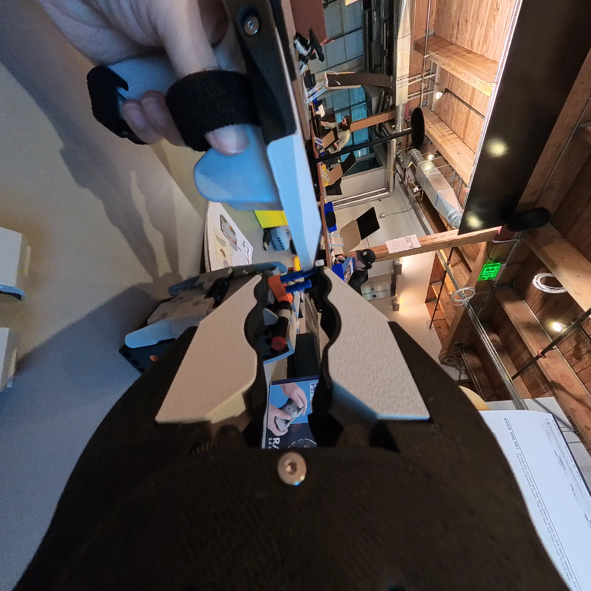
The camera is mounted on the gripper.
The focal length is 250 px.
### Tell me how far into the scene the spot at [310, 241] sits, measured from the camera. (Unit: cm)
Approx. 13 cm.

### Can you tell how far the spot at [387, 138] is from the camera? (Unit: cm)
Approx. 274 cm.

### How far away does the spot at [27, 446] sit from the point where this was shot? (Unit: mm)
Approx. 111 mm.

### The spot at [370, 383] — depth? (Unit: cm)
Approx. 7 cm.

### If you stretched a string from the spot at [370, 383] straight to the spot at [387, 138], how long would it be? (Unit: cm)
Approx. 335 cm.

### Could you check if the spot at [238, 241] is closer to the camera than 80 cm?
Yes.

